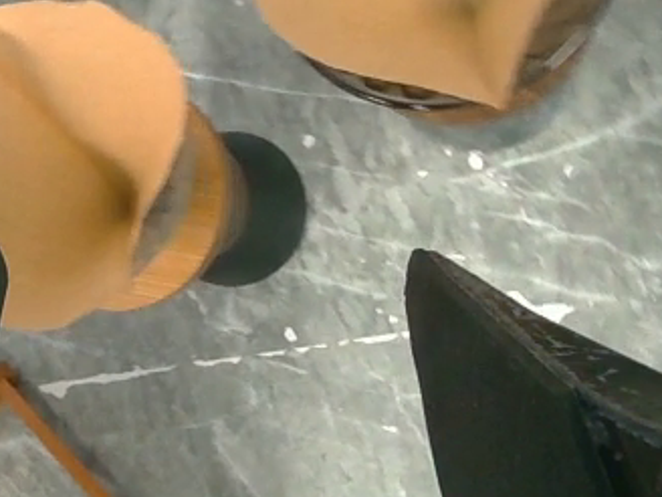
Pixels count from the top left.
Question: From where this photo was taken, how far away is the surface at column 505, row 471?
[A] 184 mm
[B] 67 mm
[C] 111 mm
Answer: C

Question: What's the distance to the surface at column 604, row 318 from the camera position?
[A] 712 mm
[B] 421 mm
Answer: B

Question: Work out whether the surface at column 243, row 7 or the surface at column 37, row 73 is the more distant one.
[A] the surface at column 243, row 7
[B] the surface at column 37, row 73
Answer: A

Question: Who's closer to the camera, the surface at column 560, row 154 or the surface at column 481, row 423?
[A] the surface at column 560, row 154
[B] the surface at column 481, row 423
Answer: B

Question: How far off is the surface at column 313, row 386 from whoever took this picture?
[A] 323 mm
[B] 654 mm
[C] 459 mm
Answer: C

